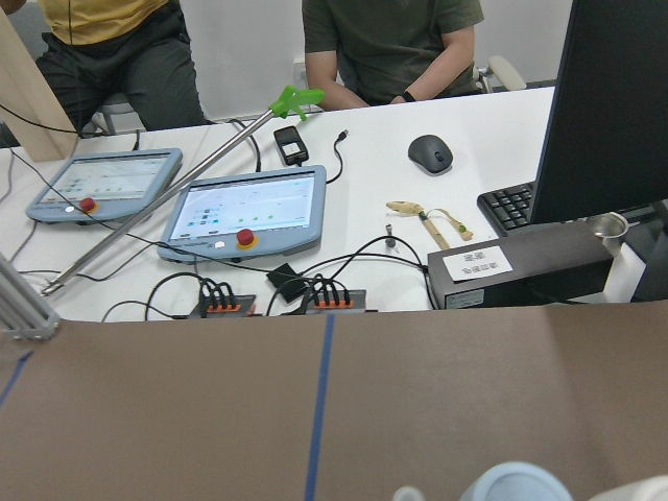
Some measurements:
<question>Give the depth of the point at 280,387 relative to the camera. No need to be exact. Say it as you would aloud.</question>
<answer>Five hundred twenty-nine millimetres</answer>
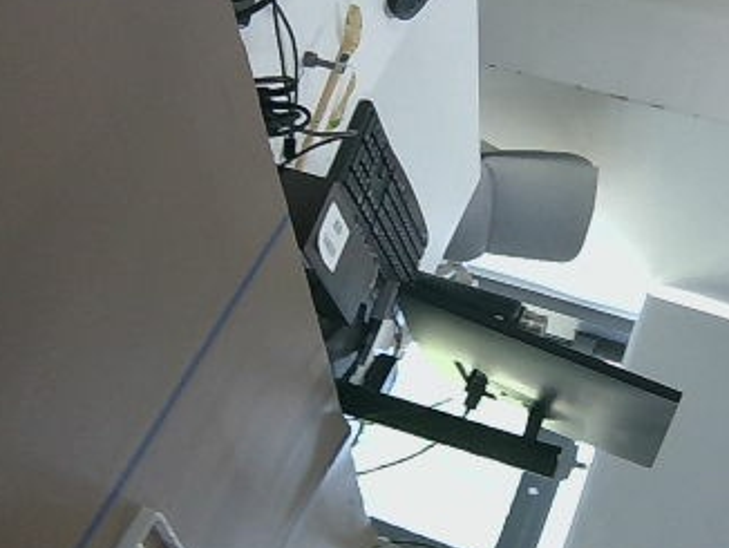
<question>Give the depth of the point at 412,39 relative to the camera. No need to be exact. Say it as you would aloud.</question>
<answer>One thousand three hundred twenty-one millimetres</answer>
